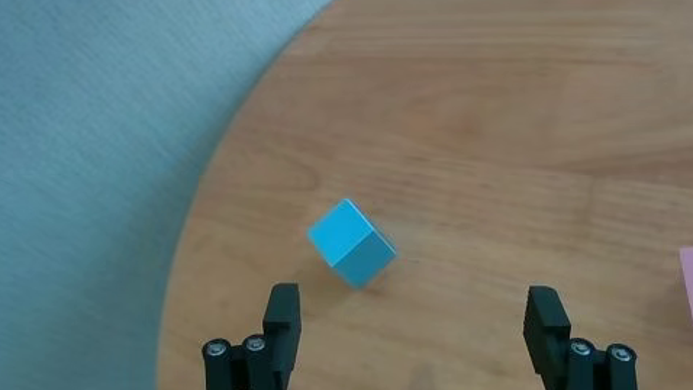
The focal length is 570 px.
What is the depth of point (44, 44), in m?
0.385
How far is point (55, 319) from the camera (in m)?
0.495
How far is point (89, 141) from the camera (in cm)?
43.5
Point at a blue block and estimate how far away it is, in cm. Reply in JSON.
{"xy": [347, 239], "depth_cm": 29.6}
